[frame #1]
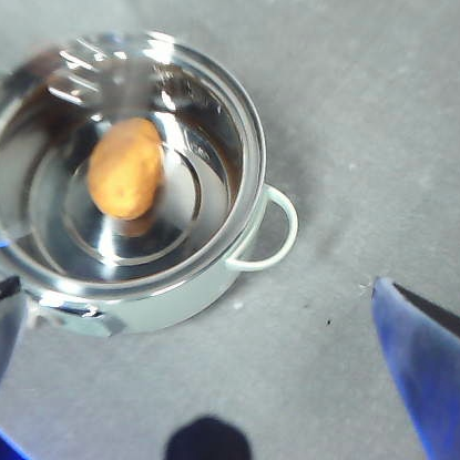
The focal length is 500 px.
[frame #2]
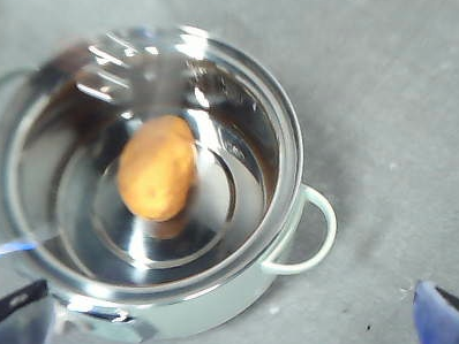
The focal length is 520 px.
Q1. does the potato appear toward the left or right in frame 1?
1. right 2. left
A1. 2

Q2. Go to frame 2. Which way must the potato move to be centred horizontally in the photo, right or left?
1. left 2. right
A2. 2

